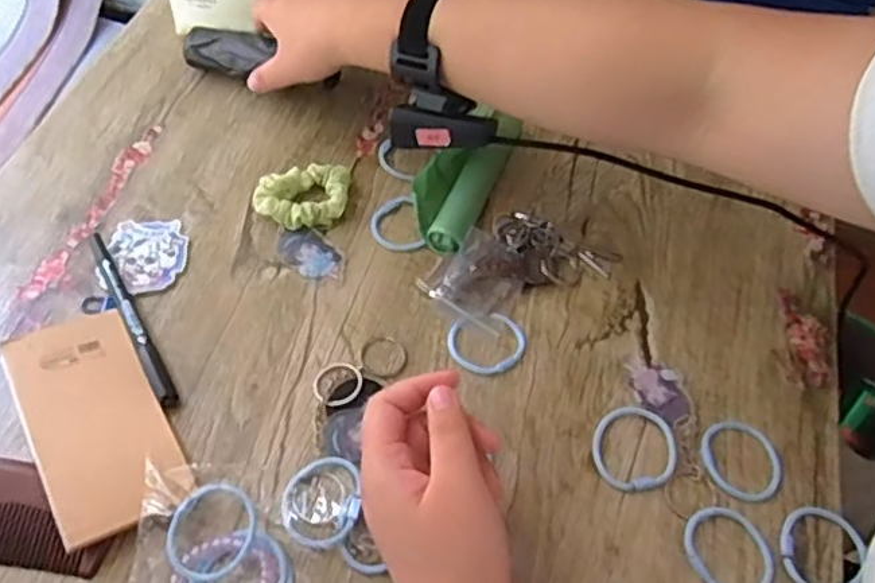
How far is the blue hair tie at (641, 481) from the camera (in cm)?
44.7
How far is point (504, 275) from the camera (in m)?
0.511
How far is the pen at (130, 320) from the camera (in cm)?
48.3
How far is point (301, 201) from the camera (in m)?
0.534
